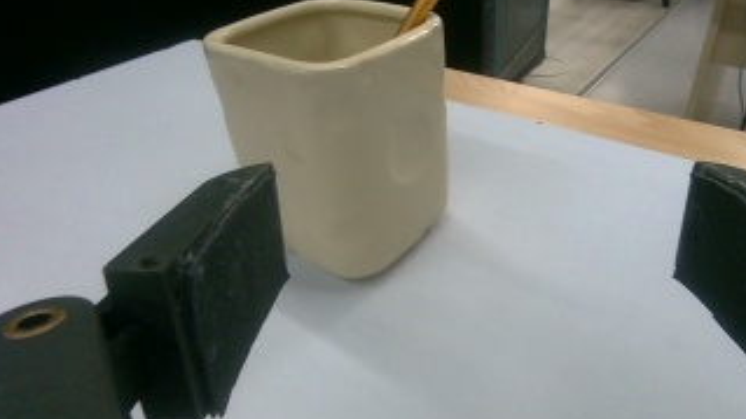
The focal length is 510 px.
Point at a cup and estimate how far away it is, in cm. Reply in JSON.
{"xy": [328, 83], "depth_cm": 17.8}
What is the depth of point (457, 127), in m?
0.368
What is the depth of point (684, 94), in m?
2.033
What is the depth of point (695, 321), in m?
0.217
